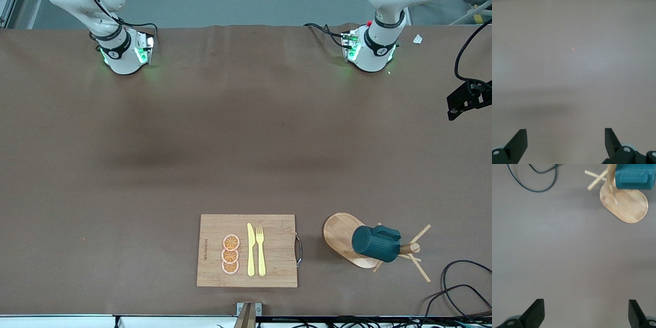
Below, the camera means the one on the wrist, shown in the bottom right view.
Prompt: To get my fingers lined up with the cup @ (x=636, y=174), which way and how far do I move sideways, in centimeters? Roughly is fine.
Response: Right: 12 centimeters

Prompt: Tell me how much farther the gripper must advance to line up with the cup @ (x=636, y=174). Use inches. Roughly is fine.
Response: About 9 inches

